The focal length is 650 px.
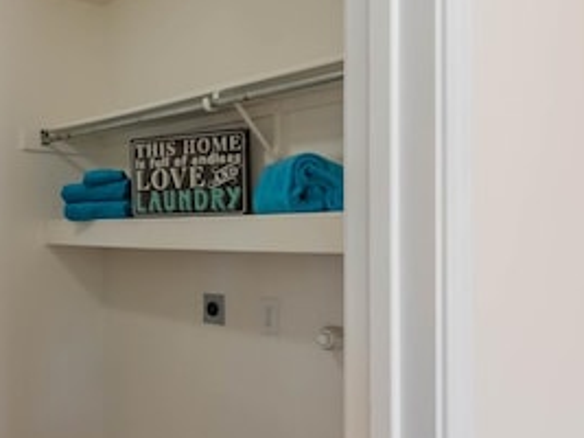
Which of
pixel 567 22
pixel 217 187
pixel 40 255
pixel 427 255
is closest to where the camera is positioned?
pixel 427 255

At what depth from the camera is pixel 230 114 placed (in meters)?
2.31

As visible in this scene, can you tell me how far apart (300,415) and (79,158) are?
1.52 meters

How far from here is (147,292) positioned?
2.71 m

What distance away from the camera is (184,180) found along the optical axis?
2.27 meters

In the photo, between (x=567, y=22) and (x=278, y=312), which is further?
(x=278, y=312)

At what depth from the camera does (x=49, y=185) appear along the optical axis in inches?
108

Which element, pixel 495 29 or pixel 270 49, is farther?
pixel 270 49

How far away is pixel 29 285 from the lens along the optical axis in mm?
2632

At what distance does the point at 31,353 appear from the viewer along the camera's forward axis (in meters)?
2.63

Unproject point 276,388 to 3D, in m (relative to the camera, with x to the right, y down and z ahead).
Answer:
(-0.07, 0.58, 2.22)

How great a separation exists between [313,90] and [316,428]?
1.06 m

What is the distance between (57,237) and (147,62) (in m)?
0.85

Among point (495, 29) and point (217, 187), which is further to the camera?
point (217, 187)

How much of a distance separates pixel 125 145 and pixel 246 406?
4.06ft

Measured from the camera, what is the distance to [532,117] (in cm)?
91

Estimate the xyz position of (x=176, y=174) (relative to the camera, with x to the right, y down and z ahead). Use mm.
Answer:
(-425, -160, 2291)

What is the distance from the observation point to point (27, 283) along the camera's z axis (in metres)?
2.63

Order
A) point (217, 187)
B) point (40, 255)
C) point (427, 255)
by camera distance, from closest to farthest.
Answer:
point (427, 255), point (217, 187), point (40, 255)

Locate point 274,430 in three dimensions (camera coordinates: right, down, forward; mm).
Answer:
(-73, 720, 2223)

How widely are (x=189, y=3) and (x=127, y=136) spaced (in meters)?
0.61

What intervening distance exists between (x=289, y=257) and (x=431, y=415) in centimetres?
149

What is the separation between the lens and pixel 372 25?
2.48 ft
